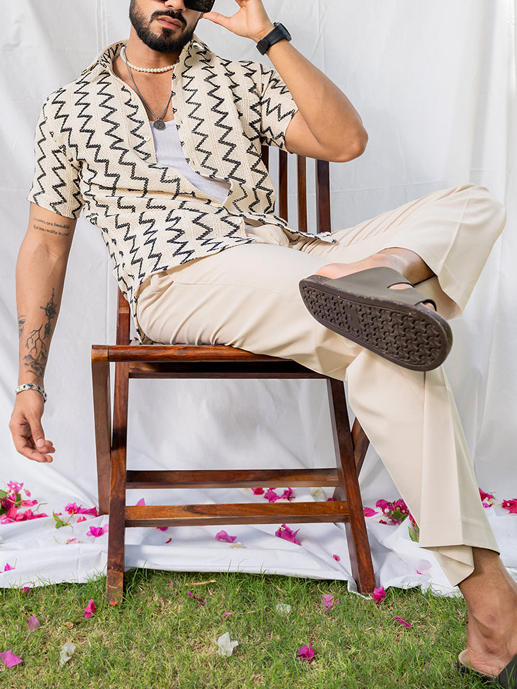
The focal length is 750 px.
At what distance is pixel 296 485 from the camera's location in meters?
1.76

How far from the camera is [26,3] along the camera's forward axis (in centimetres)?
215

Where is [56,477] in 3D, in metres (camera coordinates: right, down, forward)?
(-0.58, 0.38, 2.19)

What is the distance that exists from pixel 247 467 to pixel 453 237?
46.5 inches

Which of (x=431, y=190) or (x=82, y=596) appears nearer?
(x=82, y=596)

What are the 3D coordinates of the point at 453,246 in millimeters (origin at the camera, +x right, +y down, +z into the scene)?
(357, -179, 1344)

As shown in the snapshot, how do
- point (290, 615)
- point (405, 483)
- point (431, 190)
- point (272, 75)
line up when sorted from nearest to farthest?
point (405, 483) → point (290, 615) → point (272, 75) → point (431, 190)

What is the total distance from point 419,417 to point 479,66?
1318mm

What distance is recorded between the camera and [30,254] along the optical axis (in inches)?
70.6

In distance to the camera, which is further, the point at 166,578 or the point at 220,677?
the point at 166,578

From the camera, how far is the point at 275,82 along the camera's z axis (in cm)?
181

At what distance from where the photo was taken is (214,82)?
1802 millimetres

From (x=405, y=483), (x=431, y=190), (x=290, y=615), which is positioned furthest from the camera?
(x=431, y=190)

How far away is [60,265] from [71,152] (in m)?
0.27

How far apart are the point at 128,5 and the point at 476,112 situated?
3.51 feet

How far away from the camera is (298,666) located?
4.19 feet

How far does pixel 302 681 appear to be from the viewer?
1.23m

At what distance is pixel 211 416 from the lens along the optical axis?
7.64 ft

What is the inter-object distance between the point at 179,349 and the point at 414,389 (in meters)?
0.51

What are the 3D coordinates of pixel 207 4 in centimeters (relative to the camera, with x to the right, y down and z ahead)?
(-12, -80, 175)

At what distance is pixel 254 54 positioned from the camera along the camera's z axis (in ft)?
7.45

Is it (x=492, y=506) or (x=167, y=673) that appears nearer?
(x=167, y=673)

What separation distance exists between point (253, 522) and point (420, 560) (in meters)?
0.39
